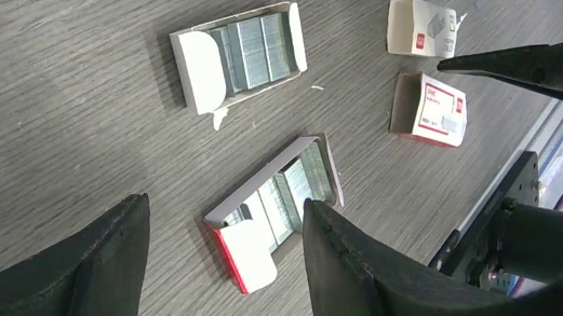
The lateral move that lines the hand up with the red-edged box @ (253, 222) is 1.1 cm to the right.
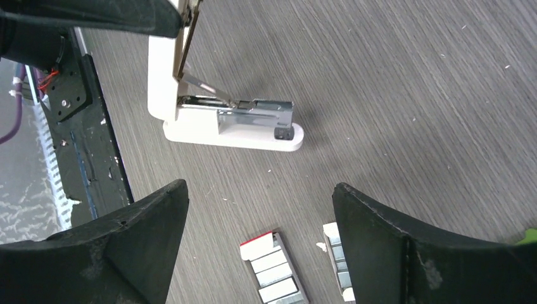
The lateral move that lines the hand up with the stapler @ (217, 120) is 3.0 cm to the left.
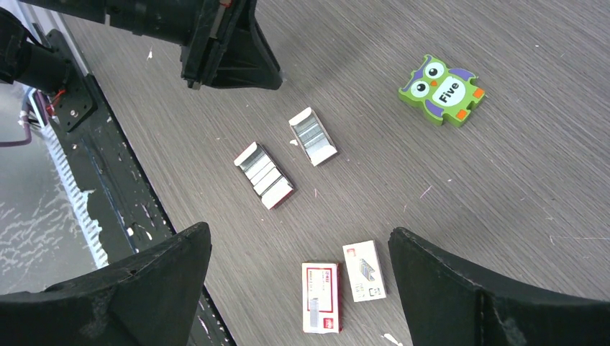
The lateral move that lines the hand up with the red-edged box @ (321, 273) is 2.4 cm to the right.
